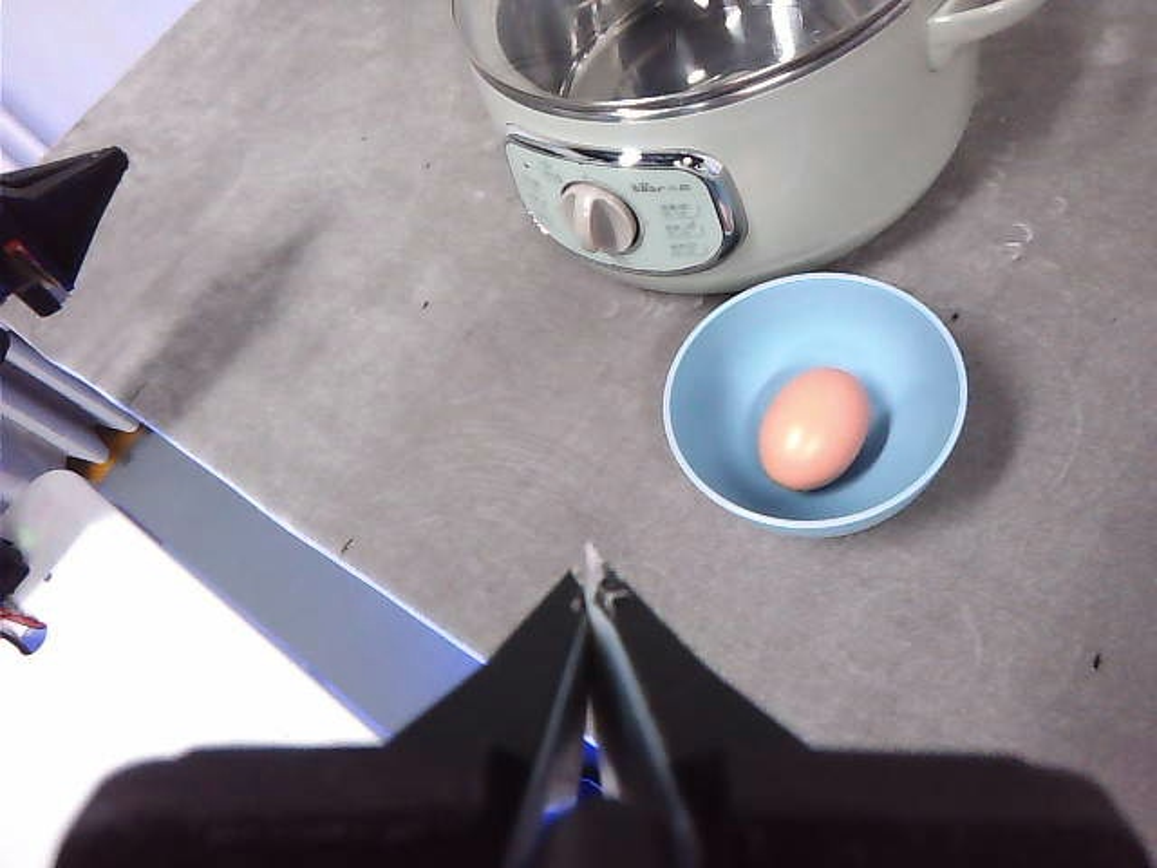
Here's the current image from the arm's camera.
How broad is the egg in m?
0.042 m
